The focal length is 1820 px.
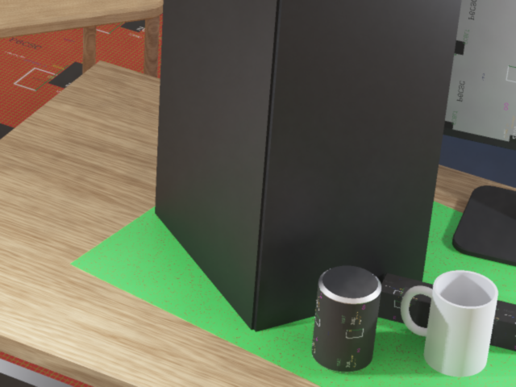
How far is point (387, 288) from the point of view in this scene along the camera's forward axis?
88.46 inches

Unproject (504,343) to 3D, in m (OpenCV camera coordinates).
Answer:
(0.300, 0.182, 2.221)

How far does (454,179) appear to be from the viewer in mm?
2549

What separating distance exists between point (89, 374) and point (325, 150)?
0.385 meters

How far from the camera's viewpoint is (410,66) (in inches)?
83.35

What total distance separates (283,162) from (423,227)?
0.840ft

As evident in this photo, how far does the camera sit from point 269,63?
2.028 m

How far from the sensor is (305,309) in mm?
2243

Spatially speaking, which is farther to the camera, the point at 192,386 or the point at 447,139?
the point at 447,139

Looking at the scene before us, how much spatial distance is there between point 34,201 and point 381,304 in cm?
50.3

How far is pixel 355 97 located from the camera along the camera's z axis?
2.102 m

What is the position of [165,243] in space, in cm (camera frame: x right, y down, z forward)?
(-12.0, 6.5, 236.9)

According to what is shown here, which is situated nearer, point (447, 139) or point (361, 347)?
point (361, 347)

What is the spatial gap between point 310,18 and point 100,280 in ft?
1.600

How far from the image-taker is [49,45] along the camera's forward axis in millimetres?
4288

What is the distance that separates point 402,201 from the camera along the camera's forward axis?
7.305ft

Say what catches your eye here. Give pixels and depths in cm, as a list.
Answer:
- mug (455, 322): 213.2 cm
